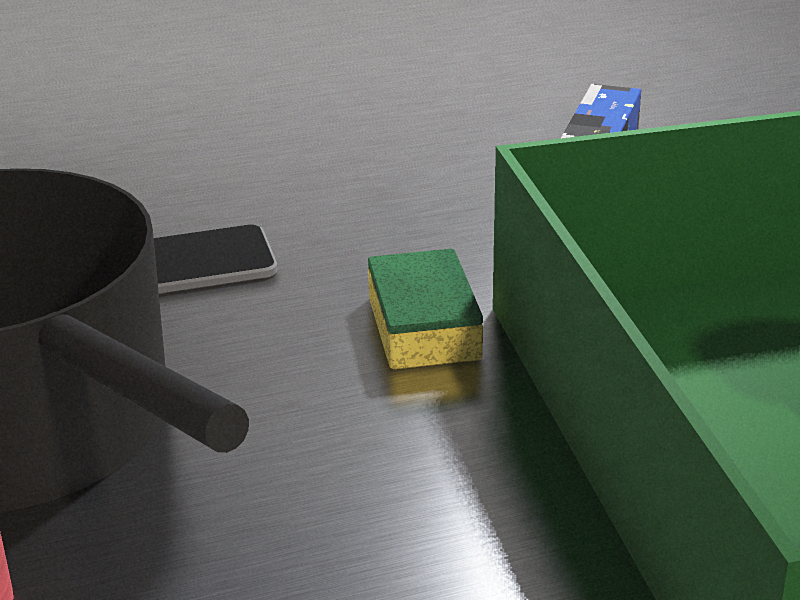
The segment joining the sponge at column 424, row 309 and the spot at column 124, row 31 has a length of 26.6 inches.
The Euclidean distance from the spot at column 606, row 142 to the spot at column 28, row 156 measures 20.5 inches.
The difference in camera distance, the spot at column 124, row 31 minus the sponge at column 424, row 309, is 21.3 inches.
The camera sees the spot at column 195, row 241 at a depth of 39.7 inches.
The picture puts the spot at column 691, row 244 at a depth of 37.0 inches.
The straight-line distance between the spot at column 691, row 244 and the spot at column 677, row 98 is 13.3 inches.
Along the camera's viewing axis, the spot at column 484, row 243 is 40.0 inches out.
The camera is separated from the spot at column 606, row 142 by 34.8 inches.
